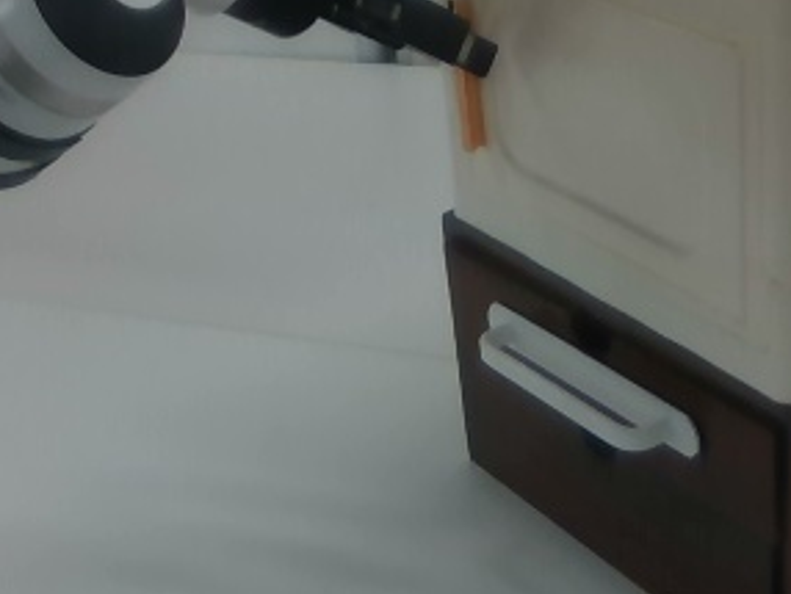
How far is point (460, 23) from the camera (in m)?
0.951
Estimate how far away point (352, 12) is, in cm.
93.8
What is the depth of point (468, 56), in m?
0.987
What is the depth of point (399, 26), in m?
0.922
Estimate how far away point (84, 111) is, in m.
0.829
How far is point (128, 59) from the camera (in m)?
0.796
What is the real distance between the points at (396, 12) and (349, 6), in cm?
3.1
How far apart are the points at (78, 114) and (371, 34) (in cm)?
21.2
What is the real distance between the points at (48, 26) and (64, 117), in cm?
6.2
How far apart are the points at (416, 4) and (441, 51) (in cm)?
3.7
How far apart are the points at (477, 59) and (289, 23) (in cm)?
12.3
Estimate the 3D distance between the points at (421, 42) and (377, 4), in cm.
3.3
